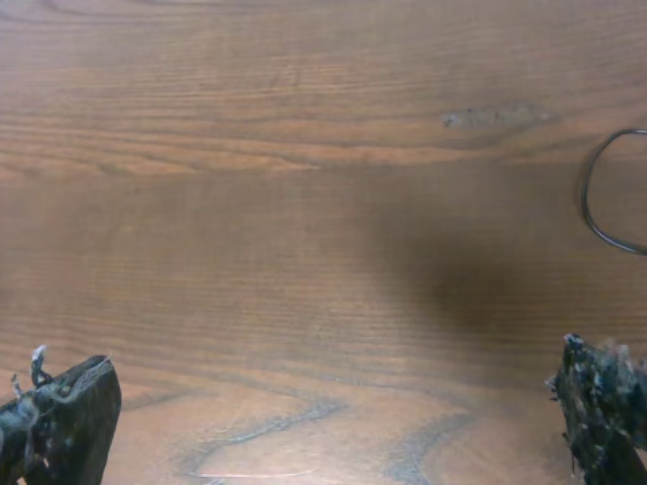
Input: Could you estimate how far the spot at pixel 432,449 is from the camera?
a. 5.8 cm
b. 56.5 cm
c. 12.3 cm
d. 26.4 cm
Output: d
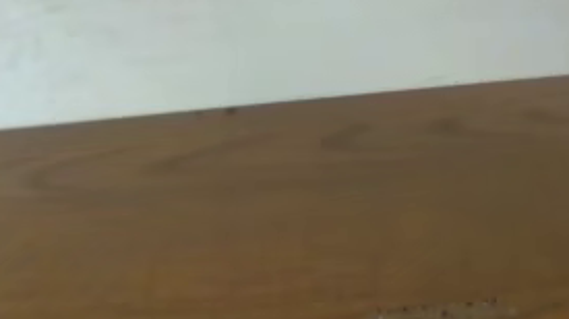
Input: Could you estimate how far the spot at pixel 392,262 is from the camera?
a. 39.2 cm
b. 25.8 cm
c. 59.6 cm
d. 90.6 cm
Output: a
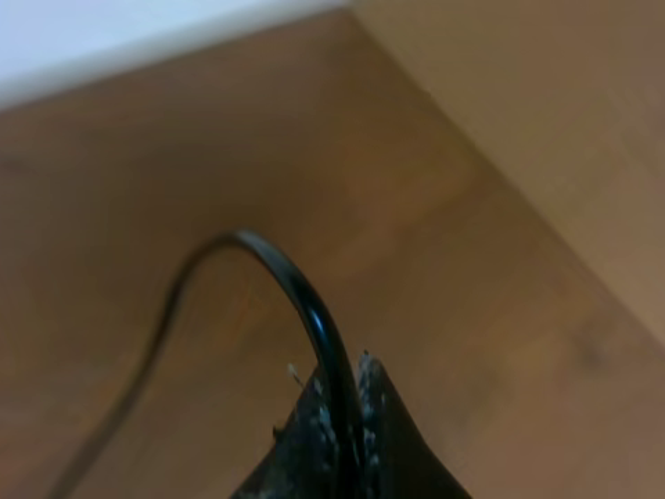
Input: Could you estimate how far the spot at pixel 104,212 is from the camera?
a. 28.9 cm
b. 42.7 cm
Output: b
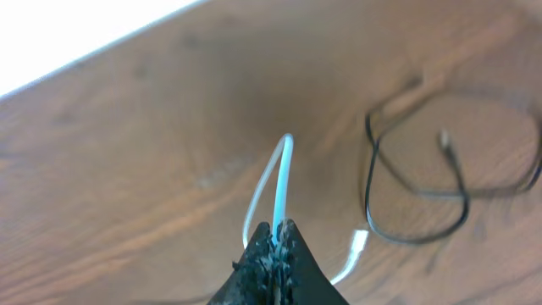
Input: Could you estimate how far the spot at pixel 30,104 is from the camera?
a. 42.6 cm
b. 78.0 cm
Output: a
